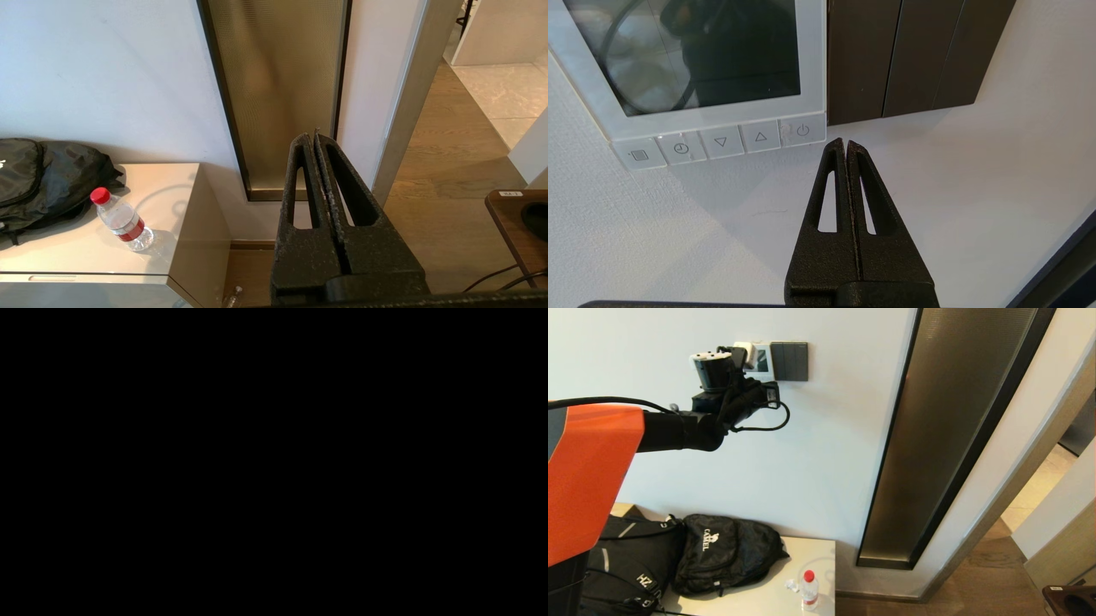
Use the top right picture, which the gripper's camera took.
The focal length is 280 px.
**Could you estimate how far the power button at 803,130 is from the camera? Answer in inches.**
4.9 in

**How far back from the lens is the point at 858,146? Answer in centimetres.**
12.4 cm

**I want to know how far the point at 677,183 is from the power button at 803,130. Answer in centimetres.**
7.4 cm

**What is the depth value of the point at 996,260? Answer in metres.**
0.327 m

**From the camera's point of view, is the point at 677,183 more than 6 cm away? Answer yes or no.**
yes

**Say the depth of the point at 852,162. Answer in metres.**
0.113 m

